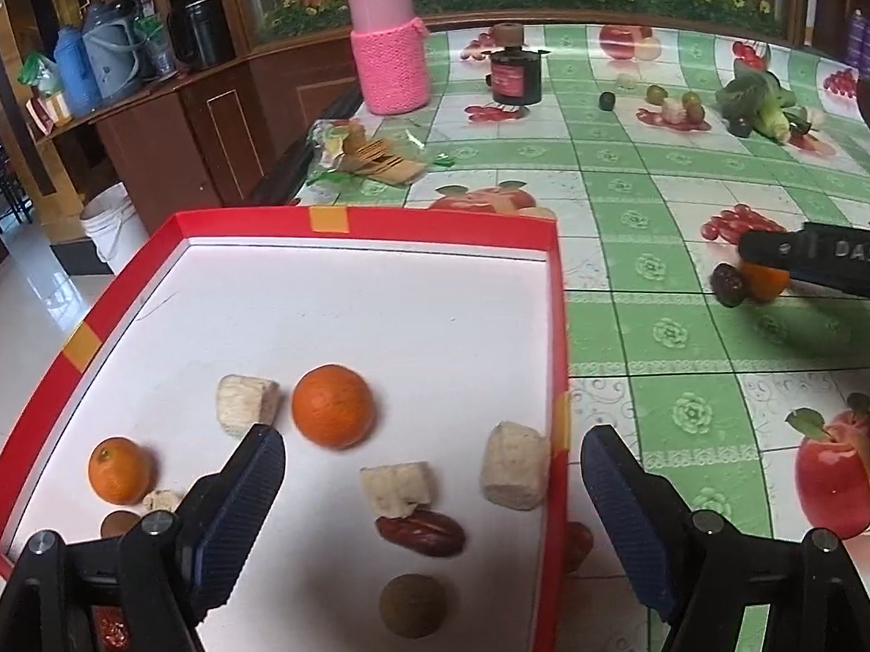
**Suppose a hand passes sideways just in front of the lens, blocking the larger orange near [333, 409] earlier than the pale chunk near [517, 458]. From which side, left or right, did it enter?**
left

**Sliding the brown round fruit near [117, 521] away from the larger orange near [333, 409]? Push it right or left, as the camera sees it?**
left

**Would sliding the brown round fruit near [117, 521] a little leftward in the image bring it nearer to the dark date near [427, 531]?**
no

